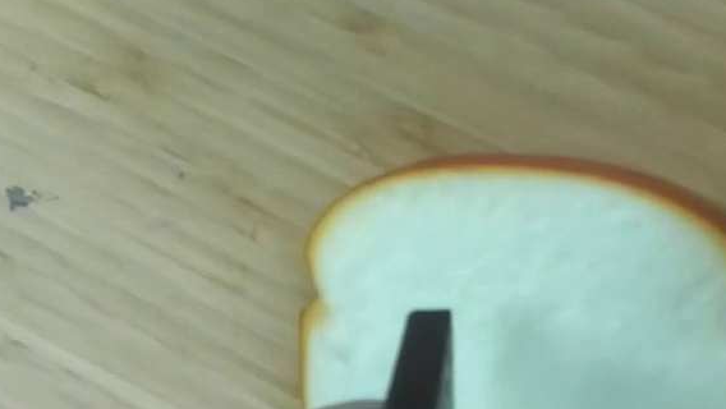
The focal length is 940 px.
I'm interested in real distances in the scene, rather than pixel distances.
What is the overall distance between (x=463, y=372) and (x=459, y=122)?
0.053m

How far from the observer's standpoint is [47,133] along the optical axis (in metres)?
0.254

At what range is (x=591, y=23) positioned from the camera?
0.590 ft

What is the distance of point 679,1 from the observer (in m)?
0.170

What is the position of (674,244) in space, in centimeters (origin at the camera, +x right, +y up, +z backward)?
(5.8, -0.7, -16.7)

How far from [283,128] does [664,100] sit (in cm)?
8.7

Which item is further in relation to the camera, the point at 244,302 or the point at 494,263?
the point at 244,302

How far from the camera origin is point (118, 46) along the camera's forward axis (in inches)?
9.27

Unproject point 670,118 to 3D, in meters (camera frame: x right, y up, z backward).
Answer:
(0.060, 0.017, -0.177)

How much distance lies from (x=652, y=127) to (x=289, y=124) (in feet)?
0.272

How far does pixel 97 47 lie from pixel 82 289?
6.6cm

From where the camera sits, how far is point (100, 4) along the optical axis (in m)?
0.234

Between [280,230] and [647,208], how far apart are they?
94mm

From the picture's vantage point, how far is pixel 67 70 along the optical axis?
0.245 m

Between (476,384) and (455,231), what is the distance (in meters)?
0.032

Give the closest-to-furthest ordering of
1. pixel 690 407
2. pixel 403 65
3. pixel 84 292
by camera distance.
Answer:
pixel 690 407 → pixel 403 65 → pixel 84 292

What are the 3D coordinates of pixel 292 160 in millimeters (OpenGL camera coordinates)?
(-15, 10, -222)

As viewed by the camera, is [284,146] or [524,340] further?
[284,146]

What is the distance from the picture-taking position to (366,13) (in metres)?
0.202

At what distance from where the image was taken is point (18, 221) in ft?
0.878

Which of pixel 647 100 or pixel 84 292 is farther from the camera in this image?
pixel 84 292

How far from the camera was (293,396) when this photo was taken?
0.795 ft

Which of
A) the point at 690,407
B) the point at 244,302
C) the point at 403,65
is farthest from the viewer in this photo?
the point at 244,302
